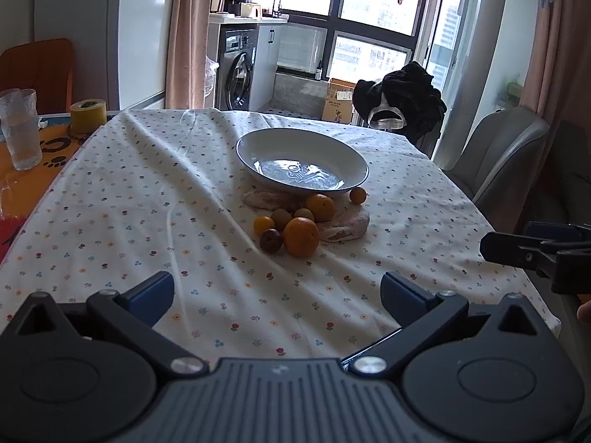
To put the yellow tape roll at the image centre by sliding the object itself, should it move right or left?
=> right
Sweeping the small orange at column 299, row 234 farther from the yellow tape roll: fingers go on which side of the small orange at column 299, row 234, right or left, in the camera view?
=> left
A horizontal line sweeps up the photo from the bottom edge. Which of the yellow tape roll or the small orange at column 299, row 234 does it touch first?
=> the small orange
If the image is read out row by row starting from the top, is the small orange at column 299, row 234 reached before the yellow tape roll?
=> no
